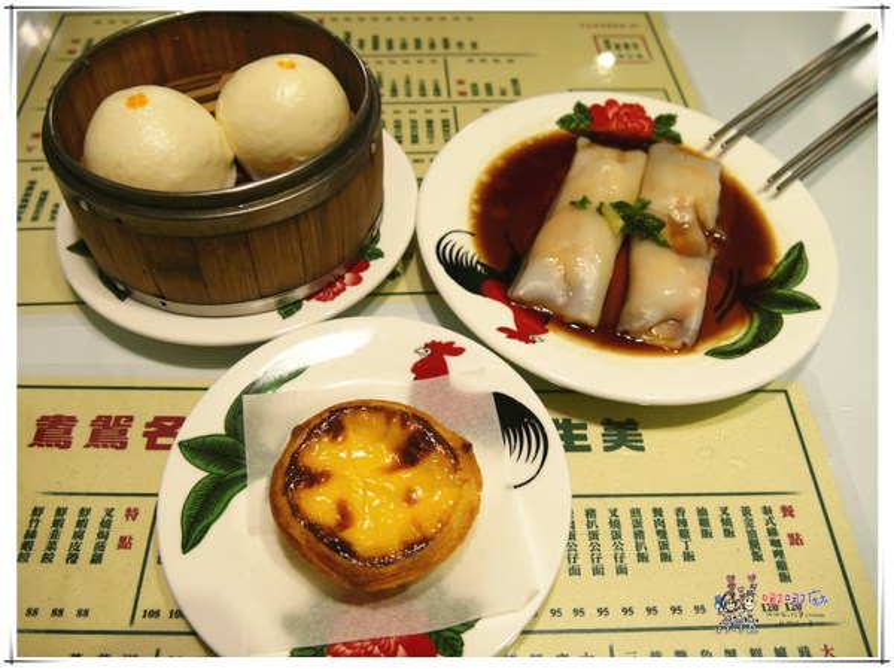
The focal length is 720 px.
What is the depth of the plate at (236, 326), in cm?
38.9
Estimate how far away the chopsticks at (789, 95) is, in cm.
46.4
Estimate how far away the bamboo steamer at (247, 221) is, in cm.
36.3
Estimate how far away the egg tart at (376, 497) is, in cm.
29.1
